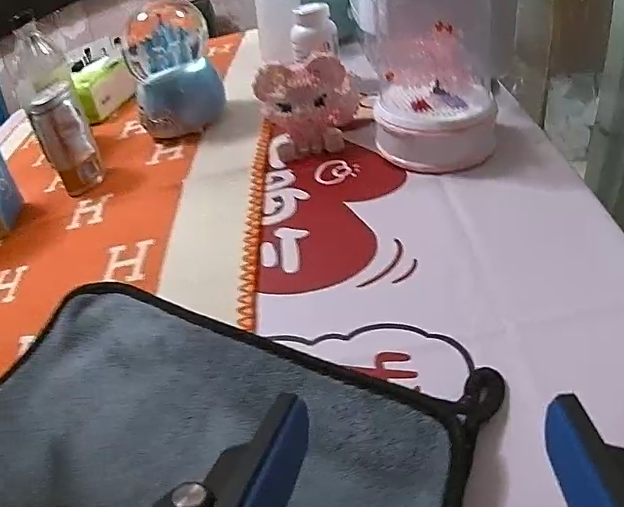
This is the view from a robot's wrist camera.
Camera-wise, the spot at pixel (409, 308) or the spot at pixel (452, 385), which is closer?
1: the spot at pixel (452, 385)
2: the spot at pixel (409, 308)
1
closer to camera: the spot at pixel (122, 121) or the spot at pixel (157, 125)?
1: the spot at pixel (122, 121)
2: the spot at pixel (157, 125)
2
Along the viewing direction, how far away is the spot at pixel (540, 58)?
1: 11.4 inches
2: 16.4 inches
2
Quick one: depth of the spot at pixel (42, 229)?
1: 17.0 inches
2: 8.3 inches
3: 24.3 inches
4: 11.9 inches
1
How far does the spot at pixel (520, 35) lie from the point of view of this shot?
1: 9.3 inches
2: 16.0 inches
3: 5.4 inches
2
